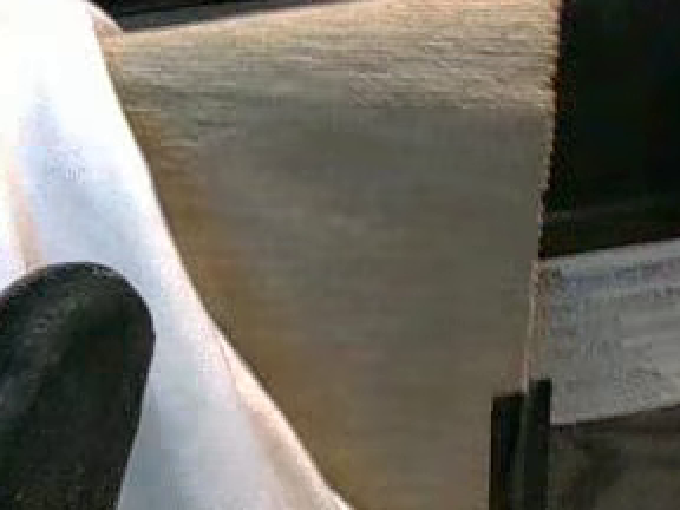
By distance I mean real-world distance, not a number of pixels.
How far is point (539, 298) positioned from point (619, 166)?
4.3 centimetres

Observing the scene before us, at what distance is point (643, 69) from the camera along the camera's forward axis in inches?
9.89

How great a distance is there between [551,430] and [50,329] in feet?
0.758

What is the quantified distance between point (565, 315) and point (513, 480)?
55 millimetres

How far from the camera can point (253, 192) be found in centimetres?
25.5

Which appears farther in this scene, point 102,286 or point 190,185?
point 190,185

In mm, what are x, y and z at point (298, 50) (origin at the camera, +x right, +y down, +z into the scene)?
(-11, -52, 245)

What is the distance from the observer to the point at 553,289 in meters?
0.271

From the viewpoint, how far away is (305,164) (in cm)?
25.4

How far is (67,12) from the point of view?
0.790 ft

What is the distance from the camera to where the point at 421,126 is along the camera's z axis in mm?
255

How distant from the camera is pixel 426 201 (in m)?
0.262

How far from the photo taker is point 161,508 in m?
0.217

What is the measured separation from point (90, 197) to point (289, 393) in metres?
0.090

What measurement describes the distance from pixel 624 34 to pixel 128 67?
0.416 ft

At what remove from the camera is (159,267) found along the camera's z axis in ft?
0.722

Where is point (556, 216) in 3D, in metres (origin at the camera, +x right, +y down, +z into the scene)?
(0.059, -0.011, 0.262)

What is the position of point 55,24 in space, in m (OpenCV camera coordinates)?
(-0.070, -0.057, 0.237)

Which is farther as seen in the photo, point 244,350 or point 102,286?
point 244,350
